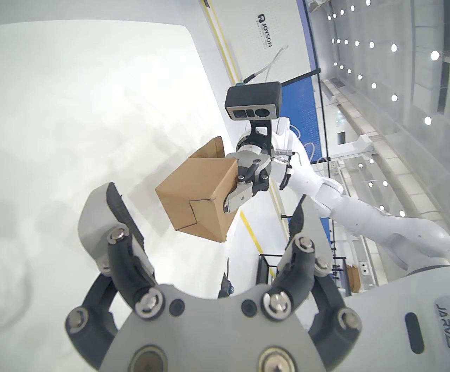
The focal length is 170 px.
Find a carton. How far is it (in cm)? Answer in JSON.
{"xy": [197, 190], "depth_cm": 18.6}
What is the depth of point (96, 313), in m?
0.07
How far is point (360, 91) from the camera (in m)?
4.64
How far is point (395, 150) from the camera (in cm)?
416.0
